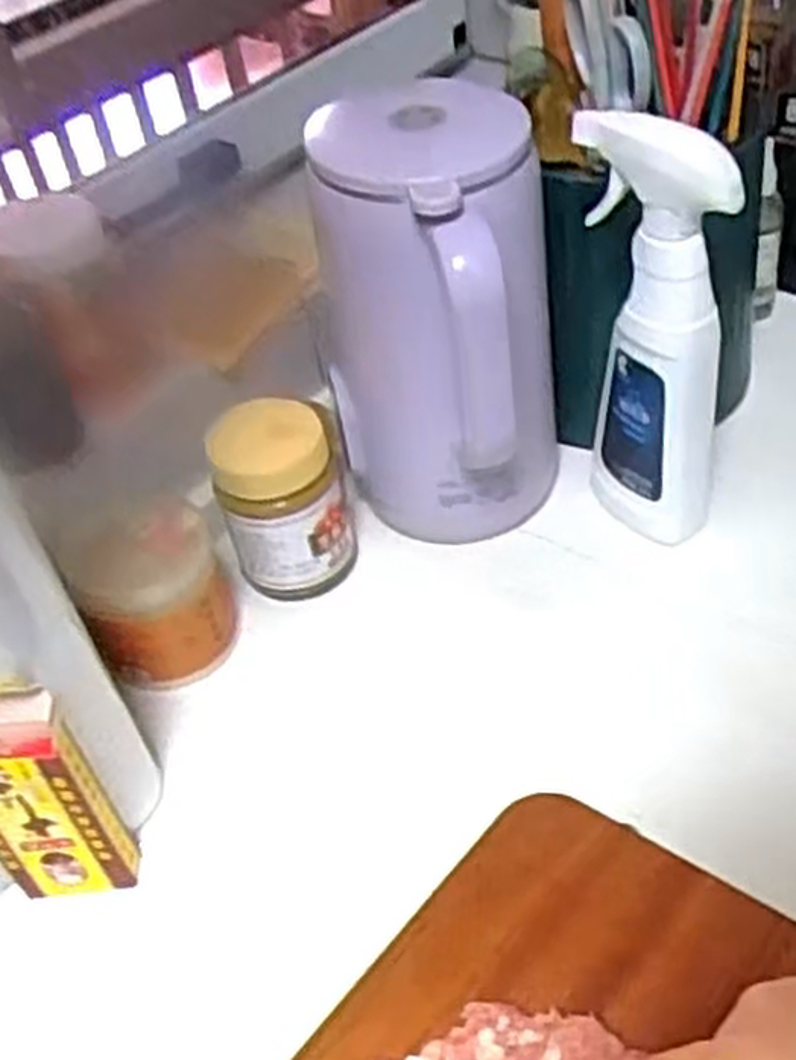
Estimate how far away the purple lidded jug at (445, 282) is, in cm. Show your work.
Endpoints: (413, 81), (466, 544)
Real size ≈ 28.6 cm
Size in pixels = sqrt((466 - 413)^2 + (544 - 81)^2) = 466 px
Focal length ≈ 1140 px
Distance = focal length * real size / size in pixels = 1140 * 28.6 / 466 = 70.0 cm
